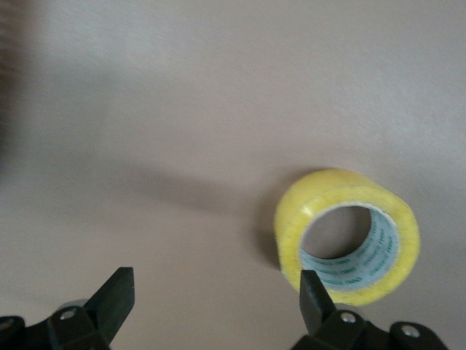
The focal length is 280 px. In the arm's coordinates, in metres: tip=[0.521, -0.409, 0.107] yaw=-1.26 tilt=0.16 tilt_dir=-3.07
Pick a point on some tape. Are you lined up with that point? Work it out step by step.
Tape: pixel (348, 235)
Where the gripper would land: (228, 216)
Offset right in the picture ≈ 0.112 m
Offset up in the picture ≈ -0.019 m
Picture right, in the arm's axes = (cos(yaw), sin(yaw)) = (cos(-1.26), sin(-1.26)) = (0.306, -0.952)
Picture up, in the arm's axes = (-sin(yaw), cos(yaw)) = (0.952, 0.306)
Move = offset right * picture right + offset up * picture up = 0.112 * (0.306, -0.952) + (-0.019) * (0.952, 0.306) = (0.016, -0.112) m
New position = tip + move = (0.521, -0.409) + (0.016, -0.112) = (0.537, -0.521) m
Length of the move = sqrt(0.016^2 + (-0.112)^2) = 0.113 m
Lined up (within 0.02 m)? 0.113 >= 0.02, so no
